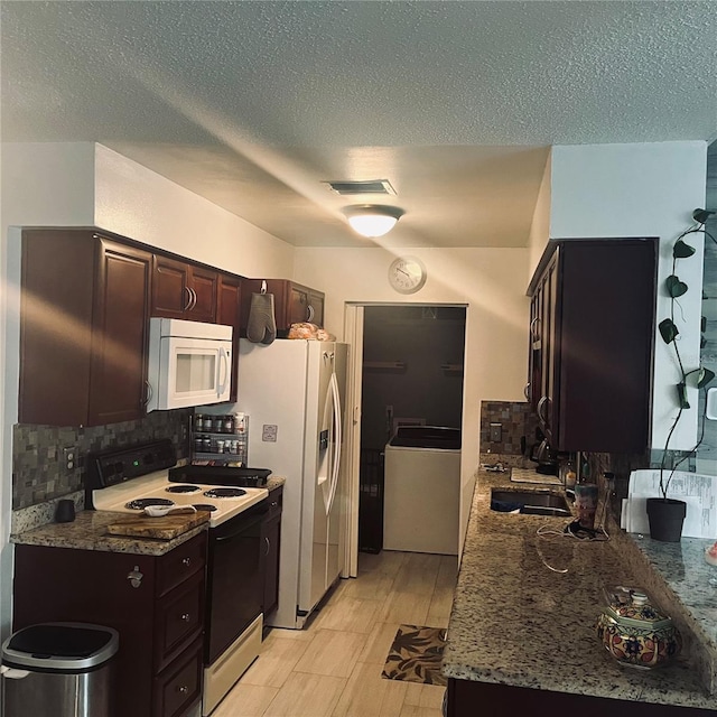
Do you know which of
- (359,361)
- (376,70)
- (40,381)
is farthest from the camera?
(359,361)

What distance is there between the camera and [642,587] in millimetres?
2436

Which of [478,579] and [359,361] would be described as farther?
[359,361]

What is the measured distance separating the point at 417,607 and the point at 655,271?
2979 mm

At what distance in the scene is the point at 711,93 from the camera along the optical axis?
79.3 inches

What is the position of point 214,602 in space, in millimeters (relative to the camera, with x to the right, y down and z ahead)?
(-657, 1112, 3227)

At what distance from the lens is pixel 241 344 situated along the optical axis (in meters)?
4.30

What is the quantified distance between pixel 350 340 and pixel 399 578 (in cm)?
180

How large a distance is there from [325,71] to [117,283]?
1.49 meters

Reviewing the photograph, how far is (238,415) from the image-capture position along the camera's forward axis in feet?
14.1

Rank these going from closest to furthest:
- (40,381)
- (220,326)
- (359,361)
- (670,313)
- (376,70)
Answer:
1. (376,70)
2. (670,313)
3. (40,381)
4. (220,326)
5. (359,361)

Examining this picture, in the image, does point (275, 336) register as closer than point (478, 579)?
No

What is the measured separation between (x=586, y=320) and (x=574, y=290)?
12 centimetres

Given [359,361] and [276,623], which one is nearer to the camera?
[276,623]

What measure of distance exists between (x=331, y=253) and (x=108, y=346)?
97.8 inches

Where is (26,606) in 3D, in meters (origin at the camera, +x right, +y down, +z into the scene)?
(-1.35, 1.01, 2.87)

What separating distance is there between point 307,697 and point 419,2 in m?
3.05

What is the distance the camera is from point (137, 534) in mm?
2807

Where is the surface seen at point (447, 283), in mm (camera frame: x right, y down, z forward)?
(632, -529, 5016)

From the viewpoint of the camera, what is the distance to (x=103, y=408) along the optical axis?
295 centimetres

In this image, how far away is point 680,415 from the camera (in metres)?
2.43

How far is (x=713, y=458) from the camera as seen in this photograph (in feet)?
8.27

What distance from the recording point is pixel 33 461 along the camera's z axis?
2.94m
